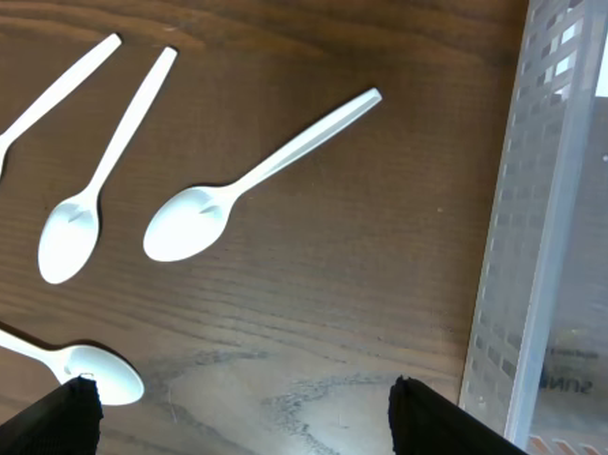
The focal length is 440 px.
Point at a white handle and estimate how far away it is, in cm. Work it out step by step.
Position in the image: (97, 55)
Opposite edges: (4, 141), (118, 35)
Size in pixels = sqrt((118 - 4)^2 + (141 - 35)^2) = 156 px
Actual size ≈ 10.2 cm
Depth = focal length * actual size / size in pixels = 440 * 10.2 / 156 = 28.8 cm
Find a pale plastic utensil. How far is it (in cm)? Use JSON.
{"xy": [89, 361], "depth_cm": 29.1}
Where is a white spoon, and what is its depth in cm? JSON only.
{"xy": [70, 232], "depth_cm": 28.6}
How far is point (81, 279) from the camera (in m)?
0.290
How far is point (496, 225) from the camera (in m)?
0.243
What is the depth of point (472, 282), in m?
0.256
